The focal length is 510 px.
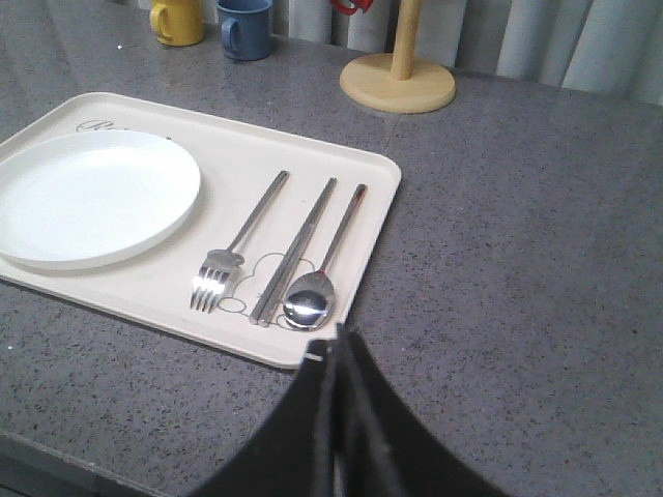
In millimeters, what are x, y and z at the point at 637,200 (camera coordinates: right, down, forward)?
(306, -36, 509)

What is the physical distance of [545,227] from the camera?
1.545 ft

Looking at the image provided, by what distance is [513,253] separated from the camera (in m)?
0.442

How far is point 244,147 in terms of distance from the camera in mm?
542

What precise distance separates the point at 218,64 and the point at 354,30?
0.667ft

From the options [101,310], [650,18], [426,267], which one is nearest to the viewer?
[101,310]

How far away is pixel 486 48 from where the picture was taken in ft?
2.341

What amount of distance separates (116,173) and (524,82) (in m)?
0.532

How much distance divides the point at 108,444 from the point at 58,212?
0.228m

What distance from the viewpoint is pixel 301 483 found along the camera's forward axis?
0.208ft

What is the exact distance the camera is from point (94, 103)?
0.588 metres

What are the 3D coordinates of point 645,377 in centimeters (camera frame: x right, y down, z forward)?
(22.0, 9.8, 35.6)

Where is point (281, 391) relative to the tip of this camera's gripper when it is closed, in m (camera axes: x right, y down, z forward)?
(-0.034, 0.070, 0.219)

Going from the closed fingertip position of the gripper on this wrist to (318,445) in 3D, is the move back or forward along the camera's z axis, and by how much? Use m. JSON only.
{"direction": "back", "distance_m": 0.044}

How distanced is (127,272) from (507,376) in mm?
292

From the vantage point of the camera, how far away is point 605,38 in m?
0.636

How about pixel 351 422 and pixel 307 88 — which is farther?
pixel 307 88

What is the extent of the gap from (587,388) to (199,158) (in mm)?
397

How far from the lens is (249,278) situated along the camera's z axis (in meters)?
0.407

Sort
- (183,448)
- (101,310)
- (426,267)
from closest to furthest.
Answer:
(183,448), (101,310), (426,267)

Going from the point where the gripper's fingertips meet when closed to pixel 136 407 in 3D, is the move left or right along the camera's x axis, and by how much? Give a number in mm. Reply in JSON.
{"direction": "left", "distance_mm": 123}

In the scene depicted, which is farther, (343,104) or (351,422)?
(343,104)

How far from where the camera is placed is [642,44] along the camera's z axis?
0.636 m

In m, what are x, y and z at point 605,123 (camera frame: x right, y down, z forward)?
(0.334, -0.136, 0.621)

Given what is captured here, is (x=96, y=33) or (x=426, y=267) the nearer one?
(x=426, y=267)

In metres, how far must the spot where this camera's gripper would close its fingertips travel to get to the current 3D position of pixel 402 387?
0.239

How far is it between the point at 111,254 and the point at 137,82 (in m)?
0.331
